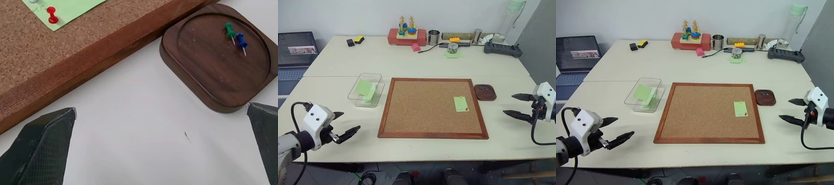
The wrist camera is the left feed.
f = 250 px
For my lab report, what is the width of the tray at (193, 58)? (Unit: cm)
9 cm
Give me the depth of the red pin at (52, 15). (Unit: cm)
20 cm
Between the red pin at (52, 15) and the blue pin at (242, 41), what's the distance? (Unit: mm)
158 mm
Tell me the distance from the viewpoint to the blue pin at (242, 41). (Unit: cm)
22 cm
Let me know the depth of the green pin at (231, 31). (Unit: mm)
219 mm
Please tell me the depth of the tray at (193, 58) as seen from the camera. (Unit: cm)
21 cm
